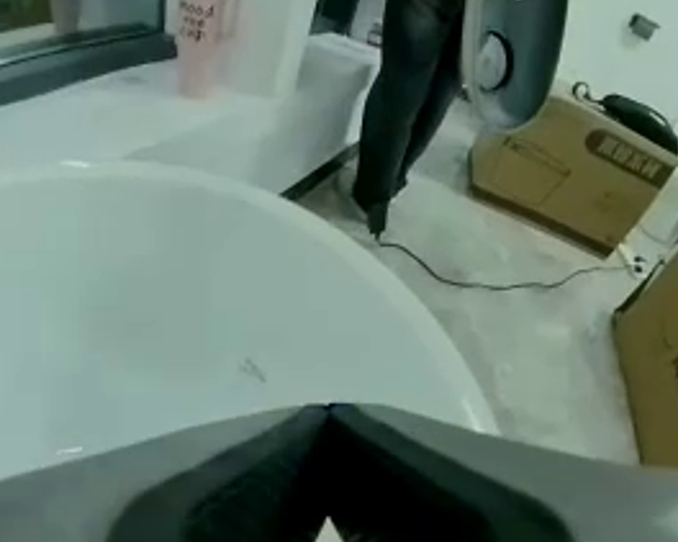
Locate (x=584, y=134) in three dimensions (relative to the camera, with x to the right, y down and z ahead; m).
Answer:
(0.965, -0.511, 1.310)

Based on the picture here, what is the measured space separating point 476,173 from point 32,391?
1664 millimetres

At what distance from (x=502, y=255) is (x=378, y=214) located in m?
0.580

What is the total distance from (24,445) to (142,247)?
10.77 inches

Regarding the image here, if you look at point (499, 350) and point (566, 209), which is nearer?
point (499, 350)

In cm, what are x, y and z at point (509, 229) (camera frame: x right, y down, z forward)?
(72.0, -16.3, 155.1)

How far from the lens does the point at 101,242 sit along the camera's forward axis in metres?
0.371

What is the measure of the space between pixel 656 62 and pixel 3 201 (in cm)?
337.7

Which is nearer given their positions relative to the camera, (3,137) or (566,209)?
(3,137)

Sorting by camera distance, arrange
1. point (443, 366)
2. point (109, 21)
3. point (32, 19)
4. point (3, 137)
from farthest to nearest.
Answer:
point (109, 21), point (32, 19), point (3, 137), point (443, 366)

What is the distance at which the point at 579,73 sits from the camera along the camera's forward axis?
229.7 cm

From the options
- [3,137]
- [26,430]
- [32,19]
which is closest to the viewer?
[26,430]

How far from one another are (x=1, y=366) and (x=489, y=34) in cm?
113.2

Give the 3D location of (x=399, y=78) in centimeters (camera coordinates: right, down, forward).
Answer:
(16.7, -52.2, 96.6)

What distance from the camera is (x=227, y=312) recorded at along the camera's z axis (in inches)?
16.92

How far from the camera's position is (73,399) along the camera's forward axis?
400 millimetres

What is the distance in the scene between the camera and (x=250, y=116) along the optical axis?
0.743 metres

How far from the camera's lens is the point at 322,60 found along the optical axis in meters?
1.113

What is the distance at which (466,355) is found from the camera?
102.7 cm

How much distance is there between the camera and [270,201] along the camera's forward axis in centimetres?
39.2

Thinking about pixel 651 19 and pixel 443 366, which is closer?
pixel 443 366

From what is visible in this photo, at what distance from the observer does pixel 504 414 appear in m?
0.931

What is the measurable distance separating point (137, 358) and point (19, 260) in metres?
0.175
